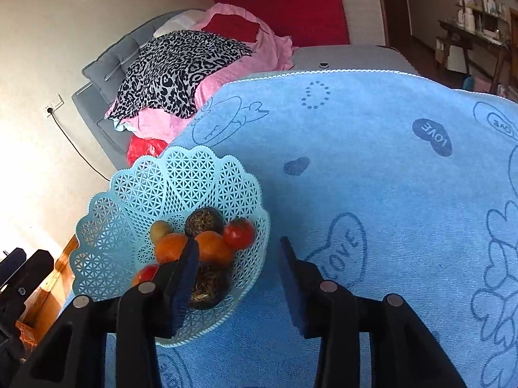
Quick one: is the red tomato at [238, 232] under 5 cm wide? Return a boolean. True
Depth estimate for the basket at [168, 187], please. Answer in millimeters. Around 280 mm.
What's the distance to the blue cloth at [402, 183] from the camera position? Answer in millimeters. Around 208 mm.
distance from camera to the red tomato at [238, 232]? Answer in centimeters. Around 19.1 cm.
